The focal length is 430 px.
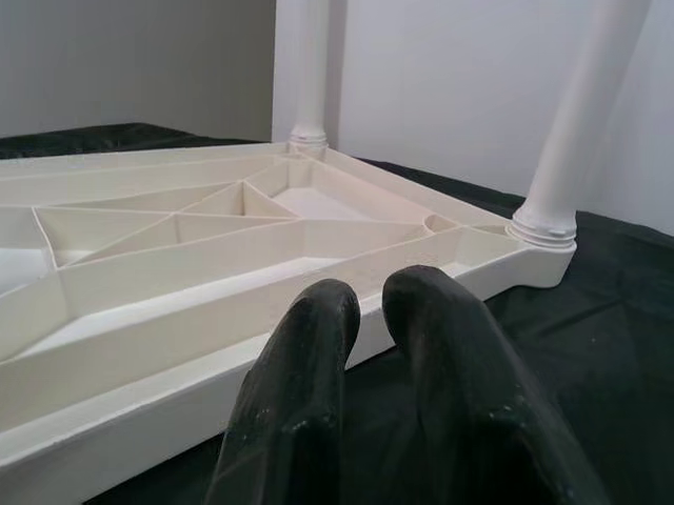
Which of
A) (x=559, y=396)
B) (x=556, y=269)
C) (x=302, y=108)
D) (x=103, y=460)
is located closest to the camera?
(x=103, y=460)

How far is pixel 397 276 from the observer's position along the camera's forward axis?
0.096 metres

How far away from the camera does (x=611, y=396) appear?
0.198m

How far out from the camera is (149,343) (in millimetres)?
167

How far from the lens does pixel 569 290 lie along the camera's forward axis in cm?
28.4

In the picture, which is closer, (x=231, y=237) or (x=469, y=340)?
(x=469, y=340)

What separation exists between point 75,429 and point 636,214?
463 mm

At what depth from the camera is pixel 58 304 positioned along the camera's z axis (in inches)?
8.19

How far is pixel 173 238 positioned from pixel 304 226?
8.3 cm

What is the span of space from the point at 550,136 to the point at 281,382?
0.273 m

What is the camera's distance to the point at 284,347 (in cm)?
6.9

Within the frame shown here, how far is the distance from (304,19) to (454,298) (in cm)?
48.6

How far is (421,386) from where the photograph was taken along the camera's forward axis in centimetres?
7.5

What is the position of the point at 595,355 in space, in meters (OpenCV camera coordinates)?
(0.138, 0.058, 0.226)

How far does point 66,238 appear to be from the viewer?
252mm

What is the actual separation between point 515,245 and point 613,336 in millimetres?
74

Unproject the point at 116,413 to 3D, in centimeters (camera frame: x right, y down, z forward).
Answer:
(-6.7, 5.1, 12.8)

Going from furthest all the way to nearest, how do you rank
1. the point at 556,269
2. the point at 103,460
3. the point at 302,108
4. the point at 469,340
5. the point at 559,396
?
the point at 302,108
the point at 556,269
the point at 559,396
the point at 103,460
the point at 469,340

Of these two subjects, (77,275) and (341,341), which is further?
(77,275)

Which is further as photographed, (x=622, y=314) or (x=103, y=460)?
(x=622, y=314)

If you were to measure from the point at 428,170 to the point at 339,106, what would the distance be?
156 mm

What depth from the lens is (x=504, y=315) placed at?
25.5cm

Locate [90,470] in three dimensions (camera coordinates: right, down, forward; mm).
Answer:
(-73, 67, 126)
